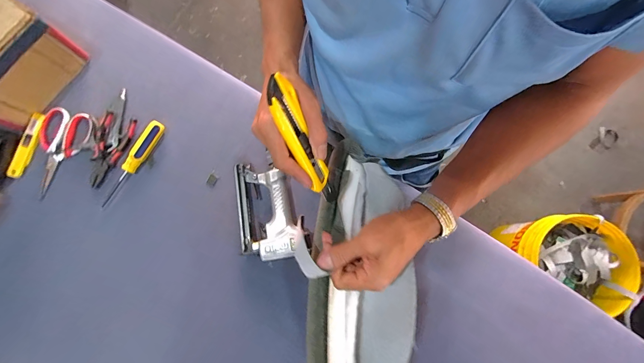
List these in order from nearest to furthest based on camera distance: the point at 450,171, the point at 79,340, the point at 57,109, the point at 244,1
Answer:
the point at 450,171 < the point at 79,340 < the point at 57,109 < the point at 244,1

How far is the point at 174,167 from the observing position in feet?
1.905

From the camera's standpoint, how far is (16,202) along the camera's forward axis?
0.556 m

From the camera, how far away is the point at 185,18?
4.837ft

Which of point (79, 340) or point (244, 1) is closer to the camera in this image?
point (79, 340)

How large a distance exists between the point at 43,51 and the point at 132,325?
550mm

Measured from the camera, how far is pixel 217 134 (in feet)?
1.938

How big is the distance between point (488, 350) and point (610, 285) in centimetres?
76.5

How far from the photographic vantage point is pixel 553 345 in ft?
1.761

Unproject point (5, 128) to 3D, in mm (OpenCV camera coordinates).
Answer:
(-664, -112, 595)

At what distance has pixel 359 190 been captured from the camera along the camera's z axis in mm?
374

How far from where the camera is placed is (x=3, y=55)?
1.632 ft

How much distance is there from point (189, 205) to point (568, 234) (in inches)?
46.88

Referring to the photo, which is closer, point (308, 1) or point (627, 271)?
point (308, 1)

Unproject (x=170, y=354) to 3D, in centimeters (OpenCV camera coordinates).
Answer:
(-30.4, 34.8, 57.2)

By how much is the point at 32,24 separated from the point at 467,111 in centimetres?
73.5

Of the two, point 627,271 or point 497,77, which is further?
point 627,271

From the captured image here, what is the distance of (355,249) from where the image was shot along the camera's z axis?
0.300 meters

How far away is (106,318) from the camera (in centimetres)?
54.7

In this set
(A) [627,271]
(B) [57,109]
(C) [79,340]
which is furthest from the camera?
(A) [627,271]

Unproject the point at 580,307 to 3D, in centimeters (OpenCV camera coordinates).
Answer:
(50.1, 24.3, 55.1)

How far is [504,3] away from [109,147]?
0.680 m

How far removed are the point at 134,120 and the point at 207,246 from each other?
30.5 cm
